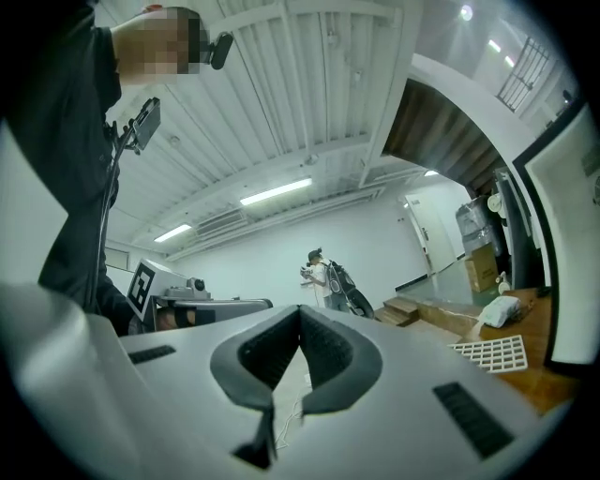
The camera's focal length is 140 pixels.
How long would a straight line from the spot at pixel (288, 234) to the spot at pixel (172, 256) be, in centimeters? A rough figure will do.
342 centimeters
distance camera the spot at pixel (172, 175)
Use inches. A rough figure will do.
64 inches
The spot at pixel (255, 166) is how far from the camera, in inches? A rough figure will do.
79 inches
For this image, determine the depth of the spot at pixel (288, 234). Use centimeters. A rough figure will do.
341 centimeters
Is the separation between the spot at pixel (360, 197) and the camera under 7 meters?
Yes
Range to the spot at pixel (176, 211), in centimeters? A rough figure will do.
213 centimeters
